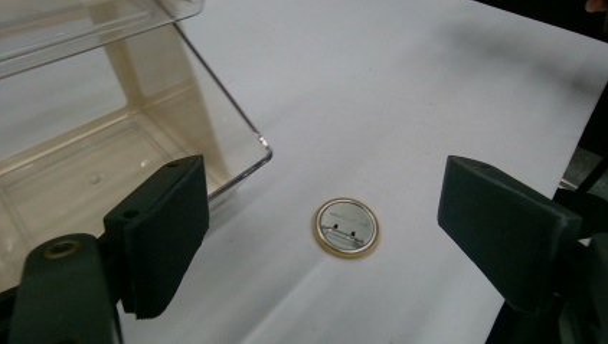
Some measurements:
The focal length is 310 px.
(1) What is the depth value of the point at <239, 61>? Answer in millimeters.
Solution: 317 mm.
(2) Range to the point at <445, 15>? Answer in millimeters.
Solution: 430 mm.
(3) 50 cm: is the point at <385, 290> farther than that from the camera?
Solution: No.
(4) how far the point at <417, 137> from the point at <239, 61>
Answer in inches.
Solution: 7.4 in.
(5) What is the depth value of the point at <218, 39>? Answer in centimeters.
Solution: 34.0 cm.
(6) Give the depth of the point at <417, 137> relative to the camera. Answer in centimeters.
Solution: 26.9 cm.
